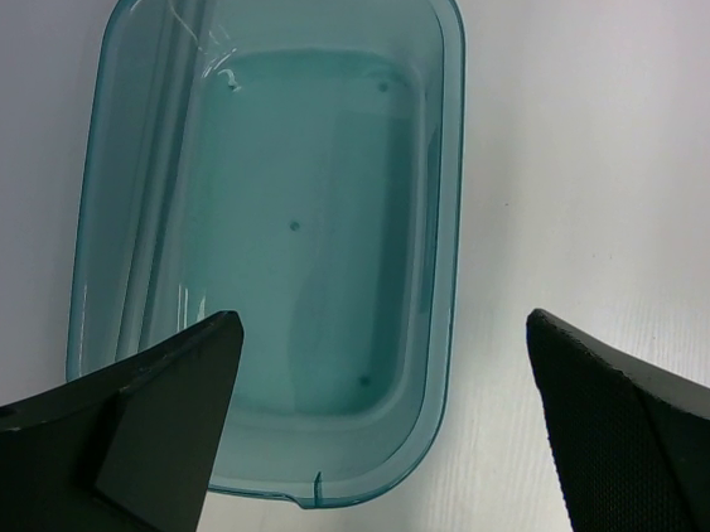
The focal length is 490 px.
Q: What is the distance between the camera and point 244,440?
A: 0.37m
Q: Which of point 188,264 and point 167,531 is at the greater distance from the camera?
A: point 188,264
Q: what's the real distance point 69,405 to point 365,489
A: 0.25m
